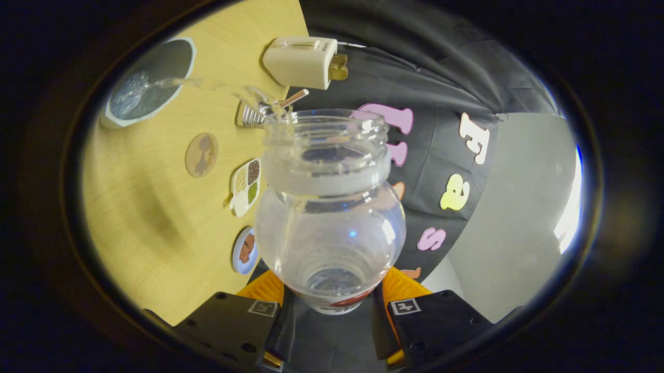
quick q: the point at <221, 181> farther from cam than the point at <300, 96>?
=> Yes
So how far away from us is the point at <195, 224> in this picture, in centimetres?
=> 23 cm
Need to know if the point at <432, 163> is further from the camera than the point at <231, 234>.
=> Yes
